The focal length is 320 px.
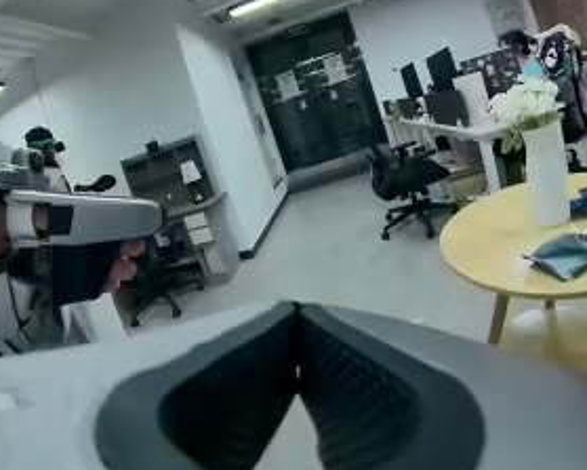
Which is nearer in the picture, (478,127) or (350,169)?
(478,127)

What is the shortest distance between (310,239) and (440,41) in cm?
359.4

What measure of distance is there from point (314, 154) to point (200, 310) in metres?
3.092

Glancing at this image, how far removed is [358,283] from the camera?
2140 mm

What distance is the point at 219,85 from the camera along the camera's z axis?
128.74 inches

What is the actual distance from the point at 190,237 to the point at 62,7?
254.0 centimetres

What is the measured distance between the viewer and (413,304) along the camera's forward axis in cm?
173.4

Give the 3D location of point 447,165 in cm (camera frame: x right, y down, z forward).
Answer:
(146.5, -60.8, 279.3)

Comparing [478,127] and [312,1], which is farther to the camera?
[312,1]

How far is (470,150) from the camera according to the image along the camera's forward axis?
98.89 inches

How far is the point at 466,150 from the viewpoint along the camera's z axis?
2514mm

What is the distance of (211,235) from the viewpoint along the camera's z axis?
2.702 m

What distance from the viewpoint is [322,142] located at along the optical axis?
466.5 centimetres

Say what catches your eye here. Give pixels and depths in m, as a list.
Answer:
- packet (567, 258): 0.516 m

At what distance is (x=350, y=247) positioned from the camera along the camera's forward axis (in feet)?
8.755

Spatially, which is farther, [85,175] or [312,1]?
[312,1]

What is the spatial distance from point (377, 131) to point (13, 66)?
5.031 metres

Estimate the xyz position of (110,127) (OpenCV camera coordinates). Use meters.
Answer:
(-1.899, -1.016, 2.866)
